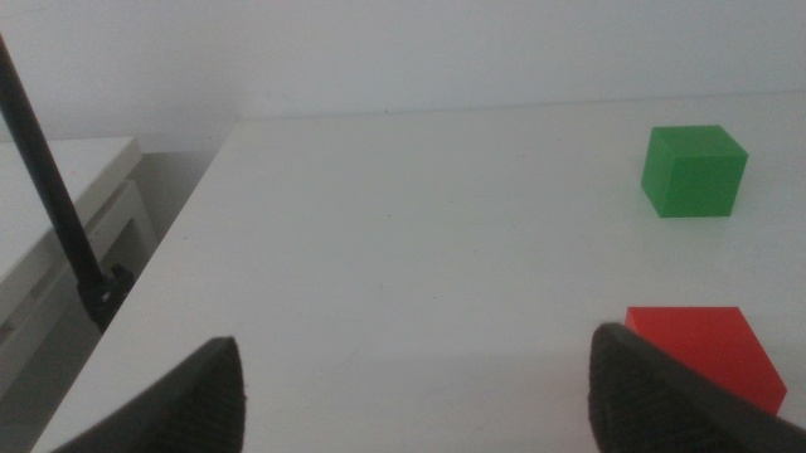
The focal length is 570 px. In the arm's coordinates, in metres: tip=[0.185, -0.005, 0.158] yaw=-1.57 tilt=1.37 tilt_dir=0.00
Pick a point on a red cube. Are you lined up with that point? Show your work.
Red cube: pixel (705, 352)
Where the gripper would land if it went straight down: below the picture
Gap right in the picture ~ 0.128 m
Gap up in the picture ~ 0.101 m
Picture right, in the arm's axes = (cos(yaw), sin(yaw)) = (cos(-1.57), sin(-1.57)) = (0.001, -1.000)
Picture up, in the arm's axes = (-sin(yaw), cos(yaw)) = (1.000, 0.001)
Move = gap right * picture right + gap up * picture up = 0.128 * (0.001, -1.000) + 0.101 * (1.000, 0.001) = (0.101, -0.128) m
Target = tip + move = (0.185, -0.005) + (0.101, -0.128) = (0.286, -0.133) m
Distance to move = sqrt(0.101**2 + (-0.128)**2) = 0.163 m
Lined up (within 0.02 m)? 0.163 >= 0.02, so no
